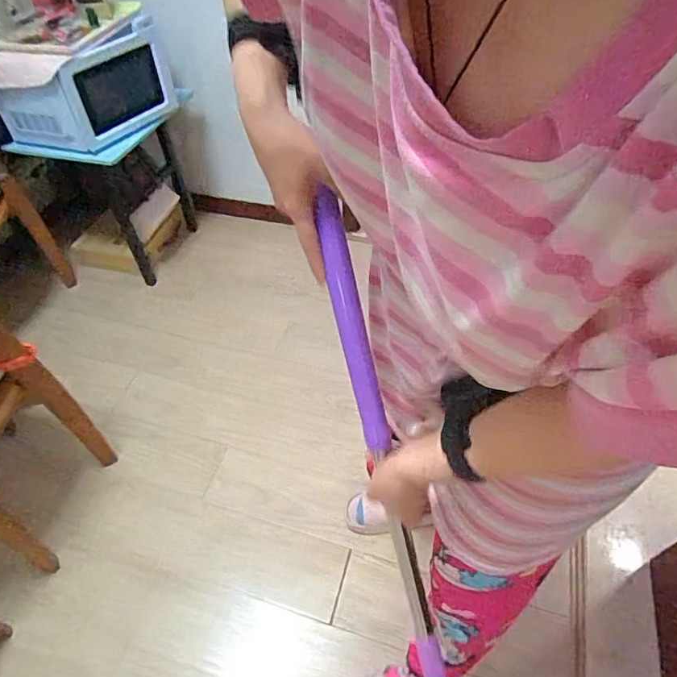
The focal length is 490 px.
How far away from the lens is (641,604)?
1109 millimetres

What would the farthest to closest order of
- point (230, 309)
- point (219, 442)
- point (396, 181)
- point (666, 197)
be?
point (230, 309) > point (219, 442) > point (396, 181) > point (666, 197)

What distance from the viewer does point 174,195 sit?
1.824 meters

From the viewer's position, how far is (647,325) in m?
0.179

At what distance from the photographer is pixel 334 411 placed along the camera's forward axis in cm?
144.6

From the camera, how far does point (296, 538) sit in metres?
1.200

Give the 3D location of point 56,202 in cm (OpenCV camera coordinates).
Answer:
(-101.8, -48.7, 171.6)

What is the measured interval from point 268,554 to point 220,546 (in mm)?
125

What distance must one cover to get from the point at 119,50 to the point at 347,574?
153.7 cm

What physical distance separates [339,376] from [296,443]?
257 mm

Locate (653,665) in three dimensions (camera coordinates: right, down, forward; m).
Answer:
(0.653, 0.681, 1.027)

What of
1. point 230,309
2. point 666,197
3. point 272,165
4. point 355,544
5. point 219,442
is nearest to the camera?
point 666,197

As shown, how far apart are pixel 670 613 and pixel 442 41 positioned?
1.218 metres

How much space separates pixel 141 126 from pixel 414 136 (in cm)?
150.1

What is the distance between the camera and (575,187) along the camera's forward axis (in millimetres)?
179

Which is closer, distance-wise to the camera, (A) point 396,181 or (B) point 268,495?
(A) point 396,181

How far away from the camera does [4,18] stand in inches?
57.69

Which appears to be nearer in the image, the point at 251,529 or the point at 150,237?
the point at 251,529

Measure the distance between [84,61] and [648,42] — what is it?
1.507 metres

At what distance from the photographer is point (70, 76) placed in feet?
4.069

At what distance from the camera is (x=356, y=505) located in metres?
1.211

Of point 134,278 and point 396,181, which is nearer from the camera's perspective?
point 396,181

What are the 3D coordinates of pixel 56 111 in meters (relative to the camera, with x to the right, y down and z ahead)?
(-0.759, -0.609, 1.289)
